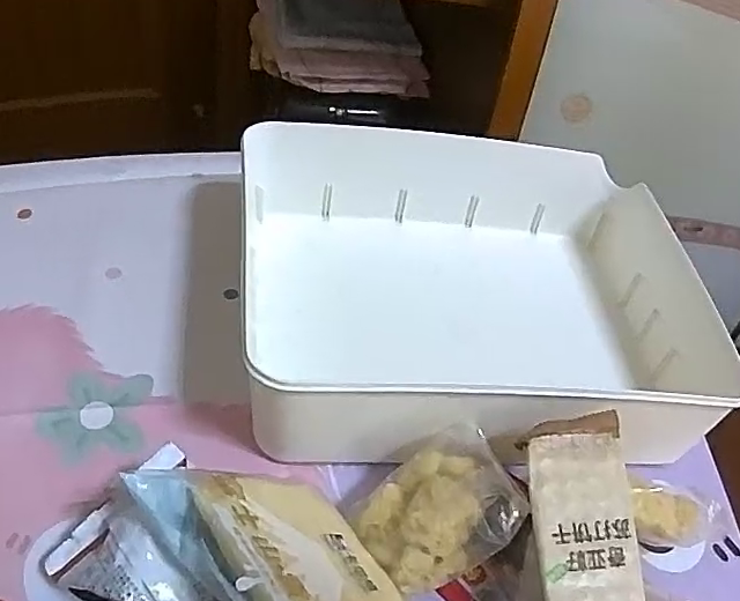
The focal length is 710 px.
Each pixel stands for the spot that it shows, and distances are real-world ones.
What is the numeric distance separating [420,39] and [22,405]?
109.4 centimetres

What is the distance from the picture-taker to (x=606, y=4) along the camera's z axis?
0.942m

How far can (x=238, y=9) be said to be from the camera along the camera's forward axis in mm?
1478

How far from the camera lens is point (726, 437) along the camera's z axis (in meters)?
1.439

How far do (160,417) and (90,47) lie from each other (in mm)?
1344

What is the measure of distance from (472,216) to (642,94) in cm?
65.7

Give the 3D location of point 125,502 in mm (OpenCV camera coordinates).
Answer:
(-114, 93, 308)

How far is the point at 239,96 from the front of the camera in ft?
5.341

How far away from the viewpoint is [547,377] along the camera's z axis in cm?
50.2

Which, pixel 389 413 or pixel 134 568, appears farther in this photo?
pixel 389 413

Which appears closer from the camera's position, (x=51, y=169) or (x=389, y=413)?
(x=389, y=413)

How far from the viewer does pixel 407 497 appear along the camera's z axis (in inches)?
14.86

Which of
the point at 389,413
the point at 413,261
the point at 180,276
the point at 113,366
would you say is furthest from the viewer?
the point at 413,261

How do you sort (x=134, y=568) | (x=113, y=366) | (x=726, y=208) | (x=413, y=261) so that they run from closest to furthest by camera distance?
(x=134, y=568) → (x=113, y=366) → (x=413, y=261) → (x=726, y=208)

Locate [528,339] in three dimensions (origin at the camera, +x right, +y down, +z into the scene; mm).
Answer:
(119, 25, 526)

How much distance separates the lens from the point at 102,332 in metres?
0.466

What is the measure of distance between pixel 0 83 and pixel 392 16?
0.900m

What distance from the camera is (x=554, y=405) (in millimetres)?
385

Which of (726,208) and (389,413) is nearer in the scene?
(389,413)

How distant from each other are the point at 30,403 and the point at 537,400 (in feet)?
1.017

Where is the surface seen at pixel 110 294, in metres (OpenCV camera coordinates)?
(-0.185, -0.009, 0.492)

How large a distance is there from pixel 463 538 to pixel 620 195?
0.351 m

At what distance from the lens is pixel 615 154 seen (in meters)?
1.152
